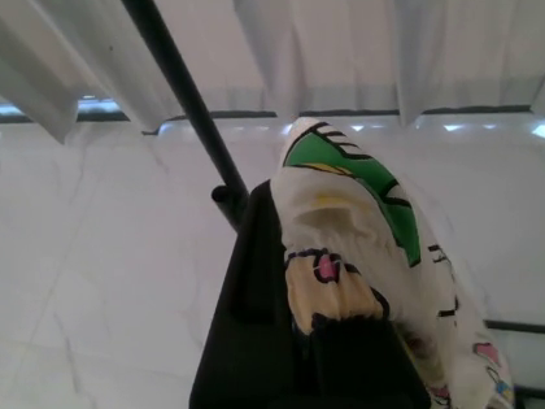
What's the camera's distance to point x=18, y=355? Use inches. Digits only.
49.8
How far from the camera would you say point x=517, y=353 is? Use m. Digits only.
1.005
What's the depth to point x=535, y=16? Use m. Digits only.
1.078
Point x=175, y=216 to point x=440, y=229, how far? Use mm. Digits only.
815
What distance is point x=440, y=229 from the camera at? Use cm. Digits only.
118.8
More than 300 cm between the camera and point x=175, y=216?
Nope
